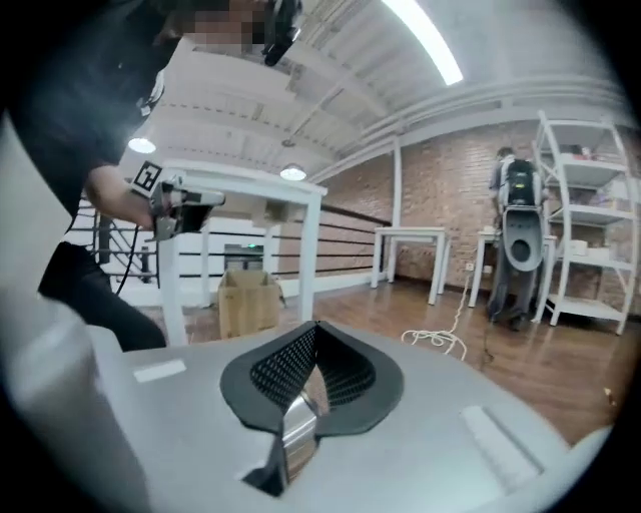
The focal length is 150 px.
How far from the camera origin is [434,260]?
6.024 feet

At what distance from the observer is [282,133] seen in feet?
8.83

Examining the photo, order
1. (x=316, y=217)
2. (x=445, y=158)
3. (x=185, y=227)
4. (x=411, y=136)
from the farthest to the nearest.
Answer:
(x=411, y=136) → (x=445, y=158) → (x=316, y=217) → (x=185, y=227)

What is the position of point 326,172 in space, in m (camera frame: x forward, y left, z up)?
(3.867, -0.128, 2.256)

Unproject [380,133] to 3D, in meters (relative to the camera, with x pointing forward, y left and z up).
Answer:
(2.093, -1.010, 2.080)

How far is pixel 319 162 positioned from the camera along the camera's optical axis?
13.622 ft

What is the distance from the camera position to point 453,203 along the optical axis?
1.58 m

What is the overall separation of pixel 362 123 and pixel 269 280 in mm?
3106

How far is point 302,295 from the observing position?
595mm

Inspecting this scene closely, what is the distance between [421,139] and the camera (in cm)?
180.4

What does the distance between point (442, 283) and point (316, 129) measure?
356.9cm

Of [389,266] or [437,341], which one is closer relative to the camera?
[437,341]

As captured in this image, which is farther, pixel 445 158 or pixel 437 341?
pixel 445 158

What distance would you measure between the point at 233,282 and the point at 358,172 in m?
3.19

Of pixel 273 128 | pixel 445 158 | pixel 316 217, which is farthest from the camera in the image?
pixel 273 128

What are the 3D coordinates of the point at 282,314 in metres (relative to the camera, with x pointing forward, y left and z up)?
(1.075, 0.289, -0.448)

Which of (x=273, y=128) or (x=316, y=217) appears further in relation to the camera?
(x=273, y=128)

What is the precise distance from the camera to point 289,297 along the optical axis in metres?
1.43

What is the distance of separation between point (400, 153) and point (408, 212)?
1.02 metres

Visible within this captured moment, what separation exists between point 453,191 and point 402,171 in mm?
923

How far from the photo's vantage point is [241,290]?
0.66 m

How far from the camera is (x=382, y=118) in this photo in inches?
82.77

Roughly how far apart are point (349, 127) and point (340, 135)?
0.56m
